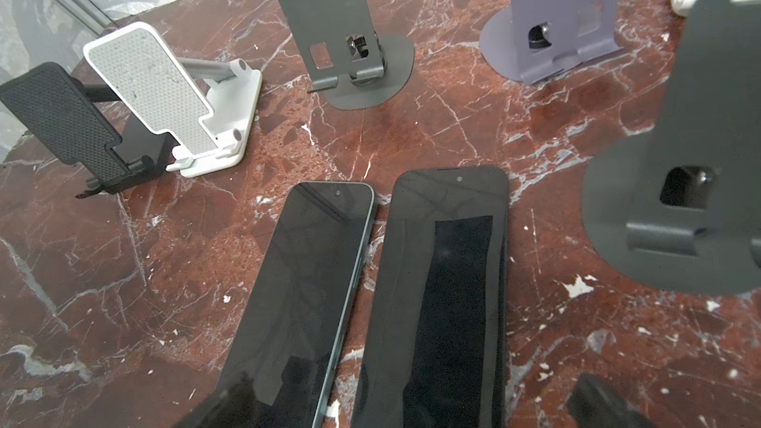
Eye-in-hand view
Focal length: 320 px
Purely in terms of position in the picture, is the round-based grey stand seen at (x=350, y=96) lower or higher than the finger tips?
higher
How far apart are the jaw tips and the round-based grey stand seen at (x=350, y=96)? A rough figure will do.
9 inches
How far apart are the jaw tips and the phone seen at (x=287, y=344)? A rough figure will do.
5 inches
